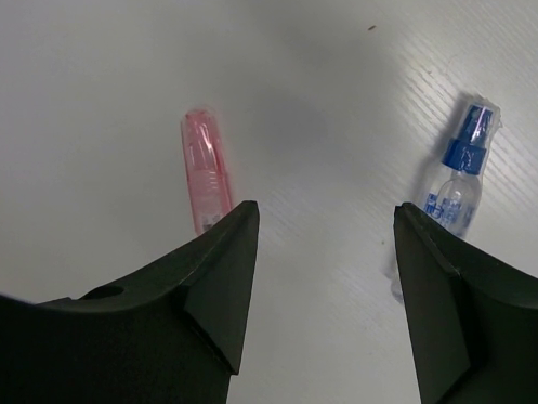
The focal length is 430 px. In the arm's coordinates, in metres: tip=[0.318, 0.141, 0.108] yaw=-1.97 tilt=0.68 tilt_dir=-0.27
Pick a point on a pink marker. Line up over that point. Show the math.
Pink marker: at (207, 173)
Where the gripper would land: (347, 147)
Offset right in the image ≈ -0.089 m
Offset up in the image ≈ -0.016 m
Image right, in the arm's axes = (cos(yaw), sin(yaw)) = (cos(-1.97), sin(-1.97)) = (-0.389, -0.921)
Image up, in the arm's axes = (-sin(yaw), cos(yaw)) = (0.921, -0.389)
Move = offset right · image right + offset up · image up = -0.089 · (-0.389, -0.921) + (-0.016) · (0.921, -0.389) = (0.020, 0.088) m
Target = tip + move = (0.318, 0.141) + (0.020, 0.088) = (0.338, 0.229) m
Distance to move = √(0.020² + 0.088²) = 0.090 m
Lined up already (within 0.02 m)? 0.090 ≥ 0.02, so no
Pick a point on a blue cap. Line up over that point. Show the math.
Blue cap: at (467, 152)
Where the gripper would land: (347, 147)
Offset right in the image ≈ 0.070 m
Offset up in the image ≈ 0.002 m
Image right, in the arm's axes = (cos(yaw), sin(yaw)) = (cos(-1.97), sin(-1.97)) = (-0.389, -0.921)
Image up, in the arm's axes = (-sin(yaw), cos(yaw)) = (0.921, -0.389)
Move = offset right · image right + offset up · image up = 0.070 · (-0.389, -0.921) + 0.002 · (0.921, -0.389) = (-0.025, -0.065) m
Target = tip + move = (0.318, 0.141) + (-0.025, -0.065) = (0.293, 0.076) m
Distance to move = √((-0.025)² + (-0.065)²) = 0.070 m
Lined up already (within 0.02 m)? 0.070 ≥ 0.02, so no
